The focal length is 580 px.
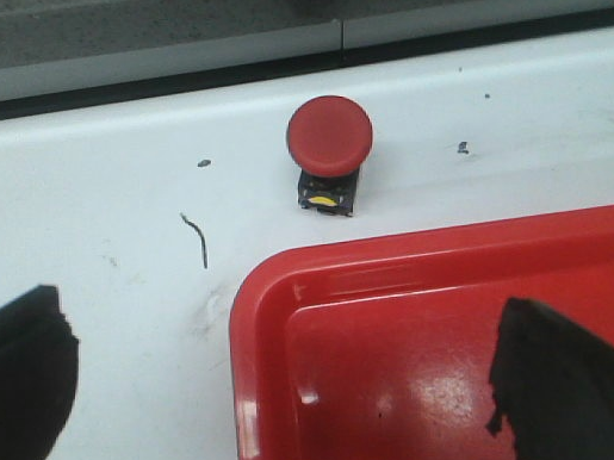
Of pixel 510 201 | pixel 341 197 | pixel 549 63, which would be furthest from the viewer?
pixel 549 63

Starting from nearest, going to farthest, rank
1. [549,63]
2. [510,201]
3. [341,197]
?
[341,197] < [510,201] < [549,63]

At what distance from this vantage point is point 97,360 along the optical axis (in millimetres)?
307

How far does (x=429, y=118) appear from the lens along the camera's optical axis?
0.335 meters

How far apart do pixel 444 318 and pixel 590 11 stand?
0.199 metres

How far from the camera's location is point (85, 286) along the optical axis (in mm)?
319

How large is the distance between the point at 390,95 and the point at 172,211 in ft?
0.470

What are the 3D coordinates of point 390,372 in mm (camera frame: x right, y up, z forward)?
(41, -71, 297)

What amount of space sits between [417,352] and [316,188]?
9.7cm

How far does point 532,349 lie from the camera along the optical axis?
0.293 feet

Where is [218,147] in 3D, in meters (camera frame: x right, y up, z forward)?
(-0.052, 0.048, 0.338)

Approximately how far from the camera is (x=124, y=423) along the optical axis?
29.7 cm

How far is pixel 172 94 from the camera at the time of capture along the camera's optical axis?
0.352 meters

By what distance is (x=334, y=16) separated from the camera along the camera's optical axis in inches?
11.46

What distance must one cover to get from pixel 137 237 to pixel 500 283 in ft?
0.641

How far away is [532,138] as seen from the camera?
1.073 ft

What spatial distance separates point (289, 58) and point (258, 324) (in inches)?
6.51

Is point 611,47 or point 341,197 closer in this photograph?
point 341,197

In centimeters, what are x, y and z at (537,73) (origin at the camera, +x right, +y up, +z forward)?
(13.3, 9.1, 34.1)

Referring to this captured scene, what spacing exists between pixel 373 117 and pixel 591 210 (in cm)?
12.4

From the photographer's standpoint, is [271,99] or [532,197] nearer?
[532,197]

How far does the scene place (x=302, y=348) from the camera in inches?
11.86

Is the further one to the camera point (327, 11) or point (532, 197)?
point (532, 197)
